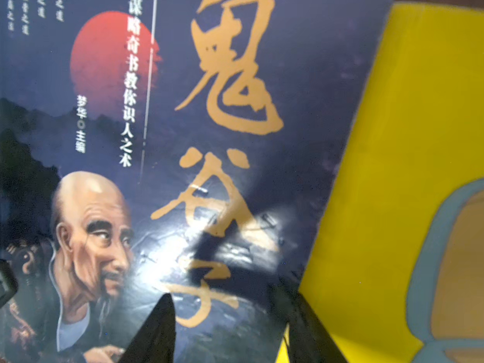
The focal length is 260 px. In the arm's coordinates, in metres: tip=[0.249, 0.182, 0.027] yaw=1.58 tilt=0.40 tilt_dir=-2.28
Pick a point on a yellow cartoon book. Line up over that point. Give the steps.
Yellow cartoon book: at (446, 130)
Spot straight below the gripper: (233, 299)
Gap right in the image ≈ 0.059 m
Gap up in the image ≈ 0.061 m
Image right, in the arm's axes = (cos(yaw), sin(yaw)) = (cos(1.58), sin(1.58)) = (-0.009, 1.000)
Image up, in the arm's axes = (-sin(yaw), cos(yaw)) = (-1.000, -0.009)
Move = gap right × image right + gap up × image up = 0.059 × (-0.009, 1.000) + 0.061 × (-1.000, -0.009) = (-0.062, 0.058) m
Target = tip + move = (0.249, 0.182) + (-0.062, 0.058) = (0.187, 0.240) m
Length of the move = √((-0.062)² + 0.058²) = 0.085 m
Already lined up (within 0.02 m)? 0.085 ≥ 0.02, so no
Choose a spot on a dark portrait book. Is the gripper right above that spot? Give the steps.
Dark portrait book: at (145, 90)
Spot straight below the gripper: (233, 299)
Gap right in the image ≈ -0.031 m
Gap up in the image ≈ 0.071 m
Image right, in the arm's axes = (cos(yaw), sin(yaw)) = (cos(1.58), sin(1.58)) = (-0.009, 1.000)
Image up, in the arm's axes = (-sin(yaw), cos(yaw)) = (-1.000, -0.009)
Move = gap right × image right + gap up × image up = -0.031 × (-0.009, 1.000) + 0.071 × (-1.000, -0.009) = (-0.071, -0.032) m
Target = tip + move = (0.249, 0.182) + (-0.071, -0.032) = (0.178, 0.150) m
Length of the move = √((-0.071)² + (-0.032)²) = 0.078 m
Lined up (within 0.02 m)? 0.078 ≥ 0.02, so no
